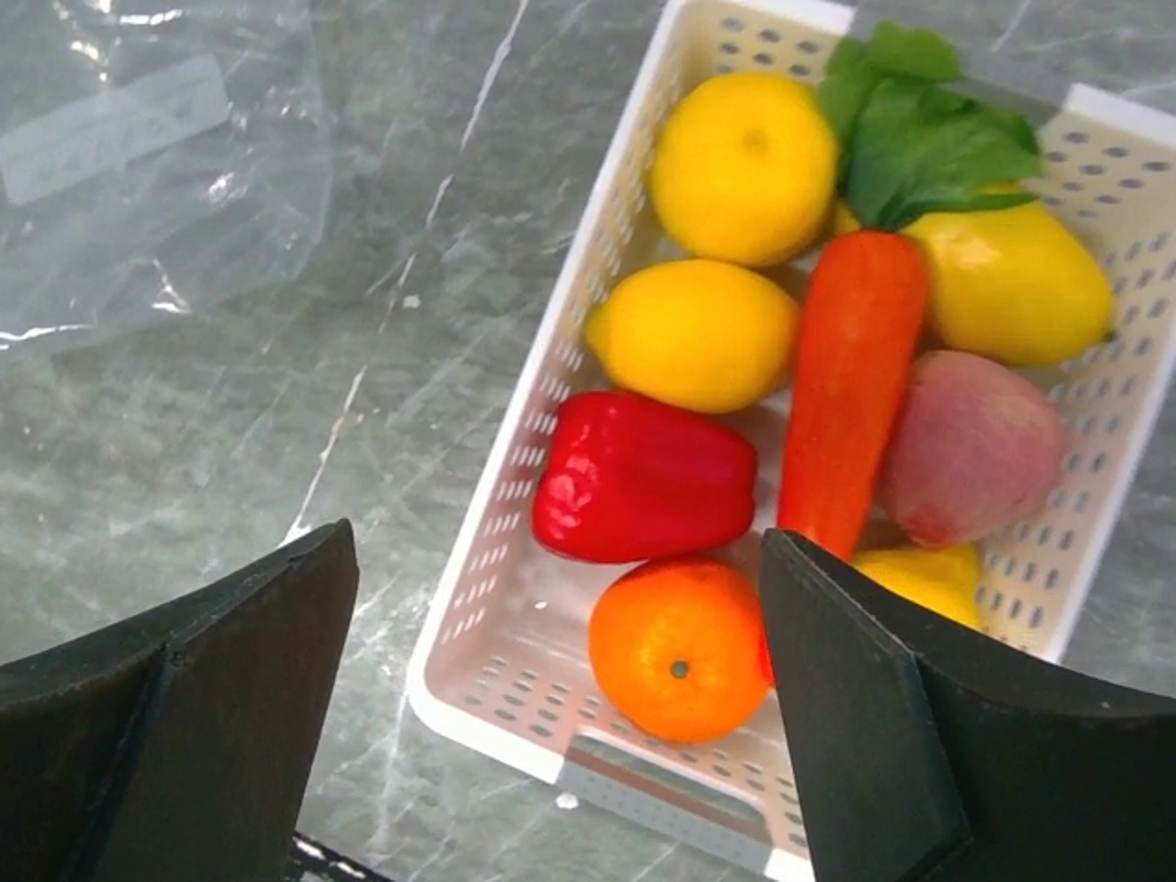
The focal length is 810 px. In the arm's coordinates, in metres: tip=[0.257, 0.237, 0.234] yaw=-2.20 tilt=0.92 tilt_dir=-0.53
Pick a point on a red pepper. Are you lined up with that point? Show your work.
Red pepper: at (647, 480)
Going straight down, the gripper lands at: (628, 509)
Offset right in the picture ≈ 0.007 m
Offset up in the picture ≈ 0.010 m
Picture right, in the arm's axes = (cos(yaw), sin(yaw)) = (cos(-2.20), sin(-2.20)) = (-0.589, -0.808)
Picture up, in the arm's axes = (-sin(yaw), cos(yaw)) = (0.808, -0.589)
Move = offset right × picture right + offset up × picture up = 0.007 × (-0.589, -0.808) + 0.010 × (0.808, -0.589) = (0.004, -0.012) m
Goal = tip + move = (0.257, 0.237) + (0.004, -0.012) = (0.261, 0.225) m
Length of the move = √(0.004² + (-0.012)²) = 0.013 m
Lined up (within 0.02 m)? 0.013 < 0.02, so yes
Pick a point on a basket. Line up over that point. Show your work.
Basket: at (1143, 184)
Going straight down, the gripper lands at: (628, 509)
Offset right in the picture ≈ 0.192 m
Offset up in the picture ≈ 0.121 m
Picture right, in the arm's axes = (cos(yaw), sin(yaw)) = (cos(-2.20), sin(-2.20)) = (-0.589, -0.808)
Picture up, in the arm's axes = (-sin(yaw), cos(yaw)) = (0.808, -0.589)
Move = offset right × picture right + offset up × picture up = 0.192 × (-0.589, -0.808) + 0.121 × (0.808, -0.589) = (-0.015, -0.226) m
Goal = tip + move = (0.257, 0.237) + (-0.015, -0.226) = (0.242, 0.011) m
Length of the move = √((-0.015)² + (-0.226)²) = 0.226 m
Lined up before the move (within 0.02 m)? 0.226 ≥ 0.02, so no
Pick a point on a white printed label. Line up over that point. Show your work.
White printed label: at (119, 125)
Going straight down, the gripper lands at: (628, 509)
Offset right in the picture ≈ -0.261 m
Offset up in the picture ≈ 0.187 m
Picture right, in the arm's axes = (cos(yaw), sin(yaw)) = (cos(-2.20), sin(-2.20)) = (-0.589, -0.808)
Picture up, in the arm's axes = (-sin(yaw), cos(yaw)) = (0.808, -0.589)
Move = offset right × picture right + offset up × picture up = -0.261 × (-0.589, -0.808) + 0.187 × (0.808, -0.589) = (0.305, 0.101) m
Goal = tip + move = (0.257, 0.237) + (0.305, 0.101) = (0.562, 0.338) m
Length of the move = √(0.305² + 0.101²) = 0.321 m
Lined up before the move (within 0.02 m)? 0.321 ≥ 0.02, so no
